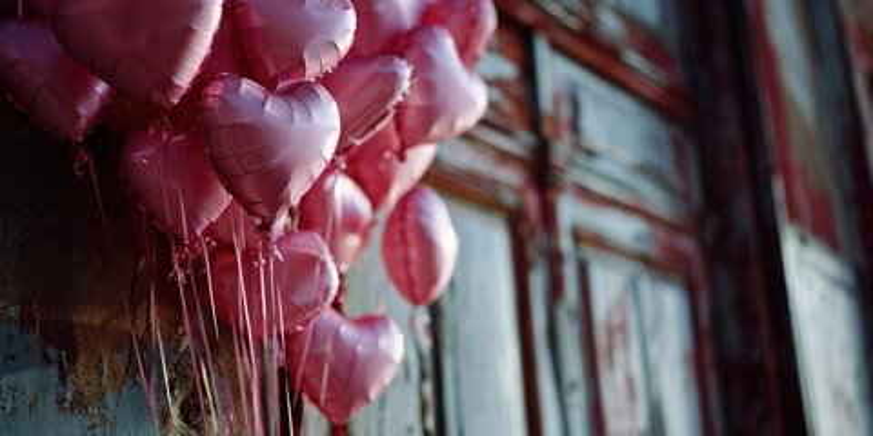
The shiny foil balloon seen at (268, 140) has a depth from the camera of 4.76 metres.
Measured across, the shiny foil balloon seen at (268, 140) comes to 0.38 metres.
